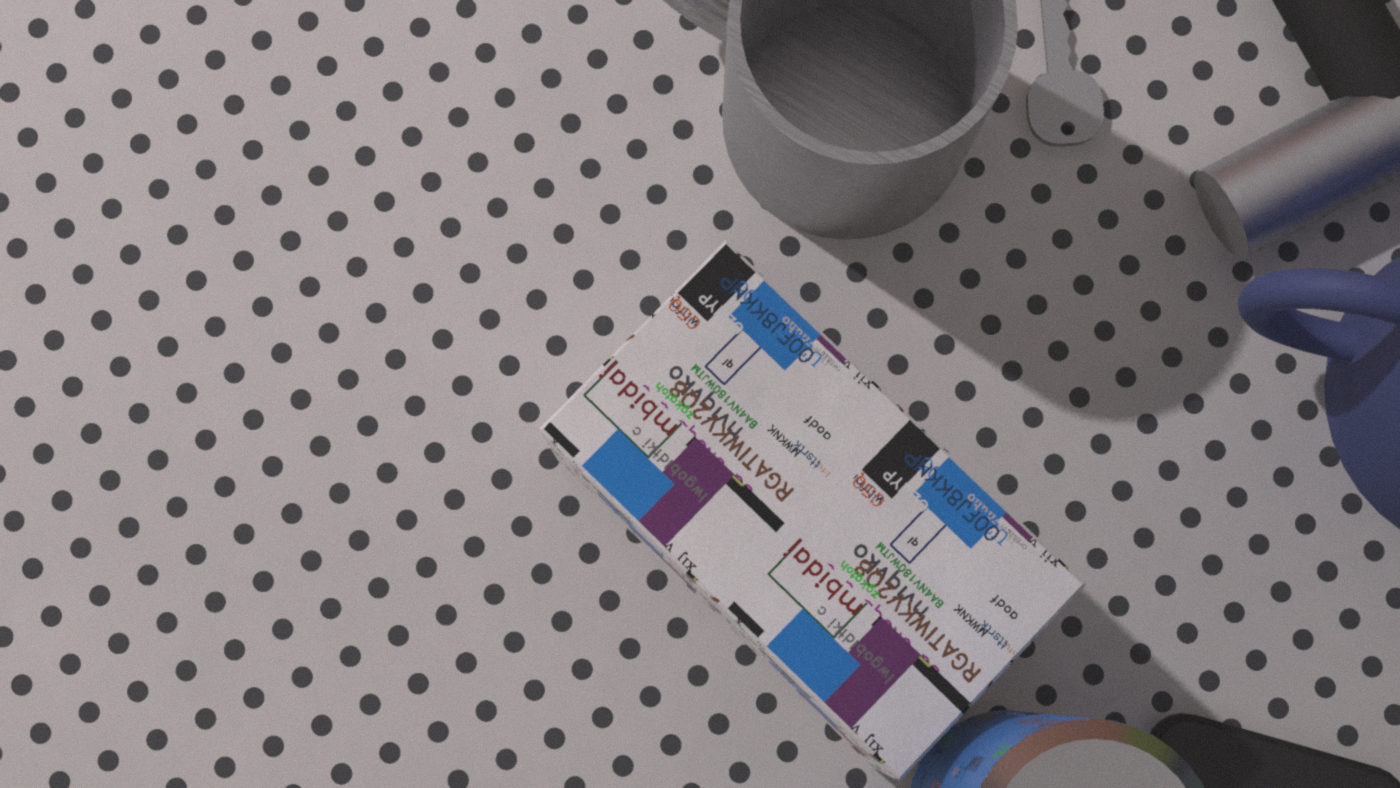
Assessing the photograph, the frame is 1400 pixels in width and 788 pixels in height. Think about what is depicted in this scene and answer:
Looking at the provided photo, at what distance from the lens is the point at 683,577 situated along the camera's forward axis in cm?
56.3

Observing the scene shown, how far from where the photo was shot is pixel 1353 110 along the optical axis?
0.59 meters

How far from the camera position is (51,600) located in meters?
0.60

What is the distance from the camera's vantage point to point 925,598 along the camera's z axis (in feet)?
1.71

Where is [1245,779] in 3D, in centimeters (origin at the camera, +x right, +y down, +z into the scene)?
(14.4, 10.1, 58.3)

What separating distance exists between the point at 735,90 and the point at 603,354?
0.10 meters

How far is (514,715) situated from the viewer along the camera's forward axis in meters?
0.59

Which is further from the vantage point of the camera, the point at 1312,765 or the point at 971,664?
the point at 1312,765

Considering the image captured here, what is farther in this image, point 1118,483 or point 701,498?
point 1118,483

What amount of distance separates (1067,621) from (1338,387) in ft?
0.31

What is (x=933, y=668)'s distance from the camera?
0.52 m

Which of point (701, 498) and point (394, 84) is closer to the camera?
point (701, 498)

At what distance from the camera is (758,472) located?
1.719ft

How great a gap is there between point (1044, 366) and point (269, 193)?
0.22 meters

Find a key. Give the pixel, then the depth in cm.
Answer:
(1062, 88), 61.1 cm

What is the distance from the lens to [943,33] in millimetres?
598

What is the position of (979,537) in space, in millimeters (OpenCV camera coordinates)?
(66, 34, 522)

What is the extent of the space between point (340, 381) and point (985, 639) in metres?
0.20
